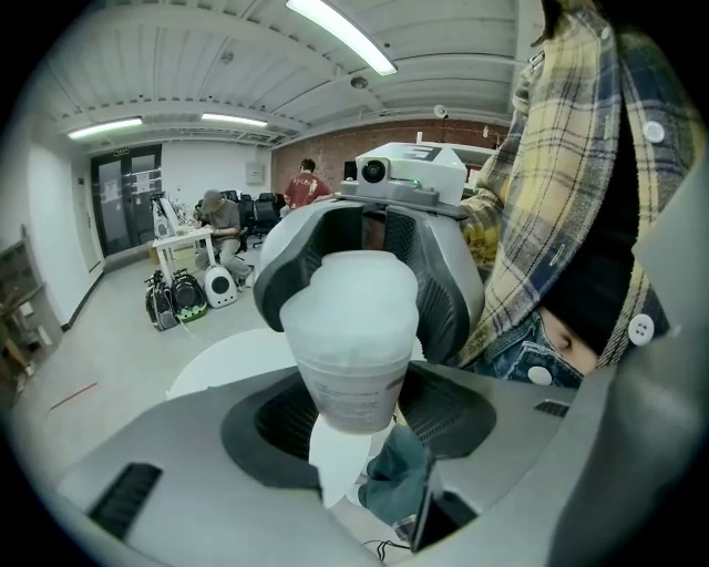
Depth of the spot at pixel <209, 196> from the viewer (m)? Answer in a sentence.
In camera coordinates, the spot at pixel <209, 196> has a depth of 1.274 meters.
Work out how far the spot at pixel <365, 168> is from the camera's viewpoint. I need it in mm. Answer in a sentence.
The estimated depth of the spot at pixel <365, 168> from the camera is 118 millimeters.
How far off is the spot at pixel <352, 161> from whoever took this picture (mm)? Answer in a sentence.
The spot at pixel <352, 161> has a depth from the camera of 2297 millimeters.
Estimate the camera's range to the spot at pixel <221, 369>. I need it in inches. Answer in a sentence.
The spot at pixel <221, 369> sits 13.0 inches from the camera.
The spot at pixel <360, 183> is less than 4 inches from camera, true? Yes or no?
no
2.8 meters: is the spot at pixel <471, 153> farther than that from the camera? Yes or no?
no
